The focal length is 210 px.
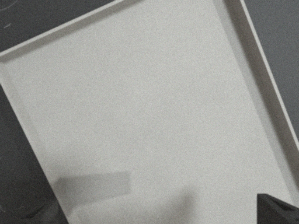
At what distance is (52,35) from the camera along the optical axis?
0.468 feet

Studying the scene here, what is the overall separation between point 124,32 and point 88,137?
8.0cm

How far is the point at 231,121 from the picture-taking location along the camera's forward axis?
15.4cm

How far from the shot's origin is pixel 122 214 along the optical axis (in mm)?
159

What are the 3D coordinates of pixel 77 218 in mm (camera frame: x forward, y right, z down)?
(158, -54, 80)

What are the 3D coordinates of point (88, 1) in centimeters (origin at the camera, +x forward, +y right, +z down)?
(15.0, -4.3, -7.9)

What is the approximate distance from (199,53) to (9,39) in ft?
0.454

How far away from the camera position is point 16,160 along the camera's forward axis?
15.9 cm

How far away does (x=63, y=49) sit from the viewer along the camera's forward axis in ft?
0.490

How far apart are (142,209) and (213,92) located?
0.337ft

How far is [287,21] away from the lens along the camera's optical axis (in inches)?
5.96

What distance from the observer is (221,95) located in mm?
152

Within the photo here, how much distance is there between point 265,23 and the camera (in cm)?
15.2

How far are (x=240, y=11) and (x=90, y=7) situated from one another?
105 millimetres

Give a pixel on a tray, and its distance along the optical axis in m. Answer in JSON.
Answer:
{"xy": [154, 114], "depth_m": 0.153}
